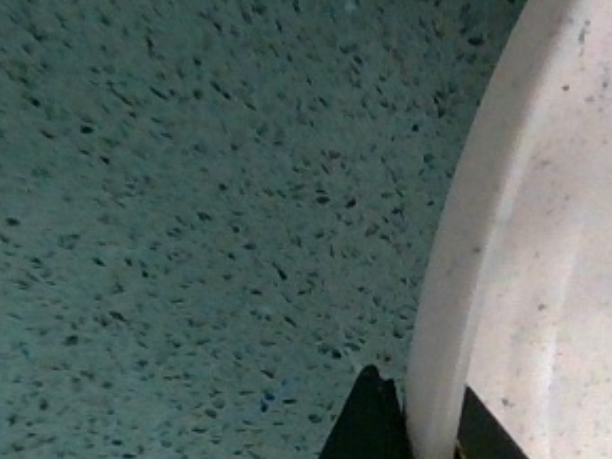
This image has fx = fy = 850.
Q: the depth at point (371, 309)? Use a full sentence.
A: Seen from the camera, point (371, 309) lies at a depth of 183 millimetres.
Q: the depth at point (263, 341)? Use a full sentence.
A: Seen from the camera, point (263, 341) lies at a depth of 183 millimetres.
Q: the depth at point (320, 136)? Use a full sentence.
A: Seen from the camera, point (320, 136) lies at a depth of 177 millimetres.
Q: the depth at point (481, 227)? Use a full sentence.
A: Seen from the camera, point (481, 227) lies at a depth of 77 millimetres.
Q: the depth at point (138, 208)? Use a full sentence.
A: Seen from the camera, point (138, 208) lies at a depth of 178 millimetres.
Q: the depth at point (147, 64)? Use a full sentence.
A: Seen from the camera, point (147, 64) lies at a depth of 173 millimetres.
